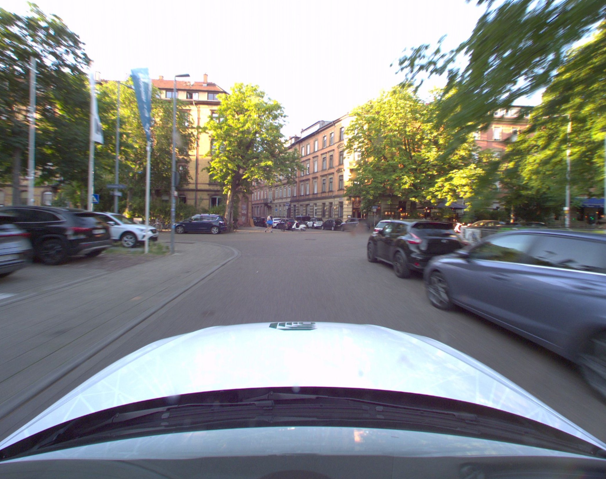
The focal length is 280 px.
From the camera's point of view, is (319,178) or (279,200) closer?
(319,178)

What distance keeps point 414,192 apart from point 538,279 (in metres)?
25.3

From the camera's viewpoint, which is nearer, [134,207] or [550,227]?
[550,227]

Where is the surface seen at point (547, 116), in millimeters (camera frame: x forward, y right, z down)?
(4289, 3641, -1831)

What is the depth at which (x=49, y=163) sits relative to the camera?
39.1 feet

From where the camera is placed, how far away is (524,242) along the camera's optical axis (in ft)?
11.4

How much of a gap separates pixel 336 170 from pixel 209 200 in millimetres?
17986

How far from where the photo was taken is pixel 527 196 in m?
28.9

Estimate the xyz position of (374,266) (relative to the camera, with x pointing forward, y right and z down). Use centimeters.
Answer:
(912, 221, 80)

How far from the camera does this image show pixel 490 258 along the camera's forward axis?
4186 millimetres

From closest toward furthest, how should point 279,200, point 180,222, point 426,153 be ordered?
point 180,222, point 426,153, point 279,200

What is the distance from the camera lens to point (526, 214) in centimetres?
3366

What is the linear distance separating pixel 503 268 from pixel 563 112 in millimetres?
2867

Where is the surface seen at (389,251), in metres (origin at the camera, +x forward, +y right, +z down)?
(8.35, 2.44, 0.32)

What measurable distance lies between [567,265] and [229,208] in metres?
24.5

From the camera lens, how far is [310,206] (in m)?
47.7

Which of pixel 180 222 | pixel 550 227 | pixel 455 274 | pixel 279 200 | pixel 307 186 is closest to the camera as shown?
pixel 550 227

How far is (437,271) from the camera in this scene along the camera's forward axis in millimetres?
5109

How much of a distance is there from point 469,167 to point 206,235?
23583 millimetres

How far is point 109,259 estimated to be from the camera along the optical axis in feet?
29.1

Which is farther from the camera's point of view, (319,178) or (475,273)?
(319,178)

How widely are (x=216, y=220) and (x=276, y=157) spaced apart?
7727 millimetres

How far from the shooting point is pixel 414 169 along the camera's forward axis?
32.0 m
